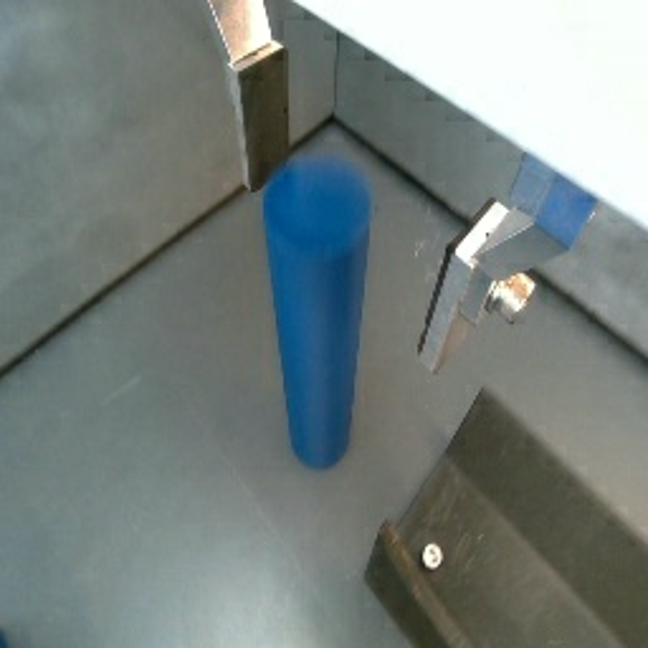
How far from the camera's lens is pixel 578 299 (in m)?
0.300

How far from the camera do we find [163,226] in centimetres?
33.7

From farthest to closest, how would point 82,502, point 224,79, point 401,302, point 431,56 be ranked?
point 224,79 → point 401,302 → point 82,502 → point 431,56

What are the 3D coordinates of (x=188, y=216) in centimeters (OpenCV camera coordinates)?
(-11.2, -7.3, 34.8)

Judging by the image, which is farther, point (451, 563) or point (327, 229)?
point (451, 563)

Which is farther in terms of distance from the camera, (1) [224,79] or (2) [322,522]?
(1) [224,79]

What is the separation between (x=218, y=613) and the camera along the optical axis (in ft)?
0.718

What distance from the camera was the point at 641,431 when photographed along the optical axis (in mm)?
264

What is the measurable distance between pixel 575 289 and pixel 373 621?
236mm

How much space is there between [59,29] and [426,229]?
1.019ft

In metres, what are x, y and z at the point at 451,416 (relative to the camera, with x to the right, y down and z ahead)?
(0.093, 0.046, 0.271)

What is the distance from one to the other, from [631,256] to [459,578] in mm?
215

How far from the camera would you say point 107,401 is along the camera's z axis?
0.278 metres

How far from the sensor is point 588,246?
29.7 cm

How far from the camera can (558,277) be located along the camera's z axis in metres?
0.307

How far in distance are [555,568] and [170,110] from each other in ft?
1.210

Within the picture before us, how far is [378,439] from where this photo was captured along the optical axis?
10.41 inches

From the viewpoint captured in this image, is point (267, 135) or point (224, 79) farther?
point (224, 79)

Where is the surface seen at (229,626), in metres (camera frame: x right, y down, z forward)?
(-0.048, 0.124, 0.216)

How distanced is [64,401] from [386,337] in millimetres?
235

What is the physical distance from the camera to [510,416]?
230 millimetres

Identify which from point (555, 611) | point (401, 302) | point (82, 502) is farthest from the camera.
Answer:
point (401, 302)

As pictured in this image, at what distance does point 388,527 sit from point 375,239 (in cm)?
21.8
